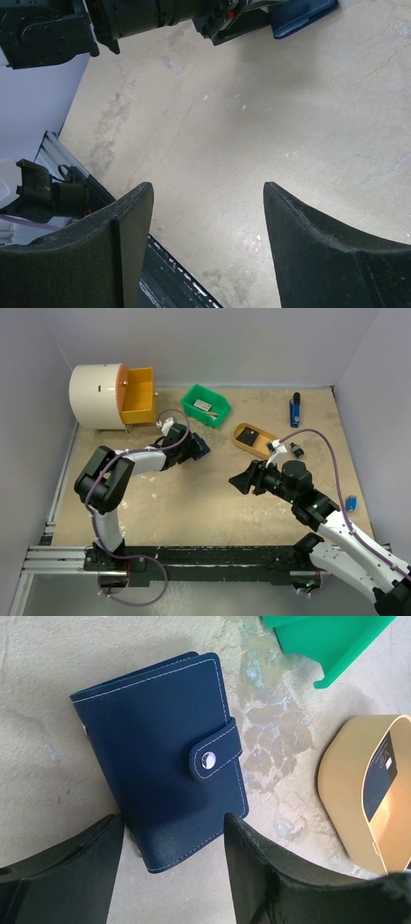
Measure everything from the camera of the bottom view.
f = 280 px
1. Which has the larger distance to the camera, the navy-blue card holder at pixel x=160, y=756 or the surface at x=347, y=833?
The surface at x=347, y=833 sits farther back.
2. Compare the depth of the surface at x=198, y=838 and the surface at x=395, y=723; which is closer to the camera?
That would be the surface at x=198, y=838.
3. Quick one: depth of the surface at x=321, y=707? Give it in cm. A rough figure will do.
It's 25 cm away.
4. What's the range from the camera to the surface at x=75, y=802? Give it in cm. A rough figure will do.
That's 13 cm.
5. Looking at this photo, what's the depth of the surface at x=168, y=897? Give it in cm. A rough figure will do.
Somewhere near 18 cm.
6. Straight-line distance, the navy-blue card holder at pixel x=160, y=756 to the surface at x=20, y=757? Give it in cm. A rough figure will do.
approx 6 cm
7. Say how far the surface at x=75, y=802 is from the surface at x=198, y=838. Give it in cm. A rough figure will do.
Roughly 7 cm in a straight line.
